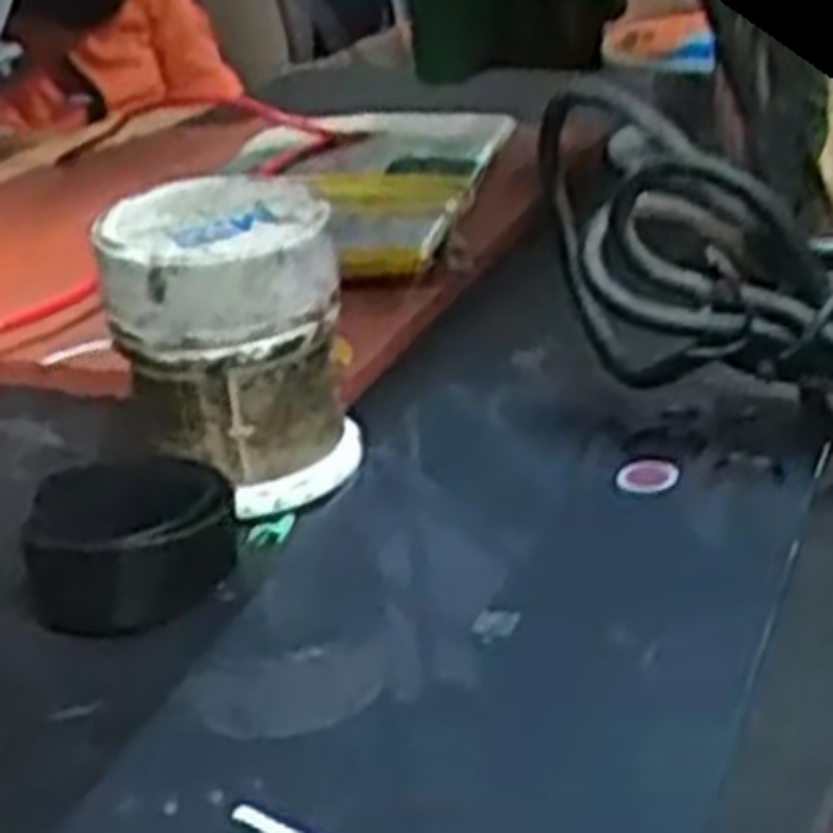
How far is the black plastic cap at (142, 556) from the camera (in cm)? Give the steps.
Edge pixels: (22, 546), (237, 546)
True span: about 3.0 cm
Span in pixels = 237 - 22 = 215 px
Focal length: about 1580 px
Depth = focal length * true span / span in pixels = 1580 * 3.0 / 215 = 22.0 cm
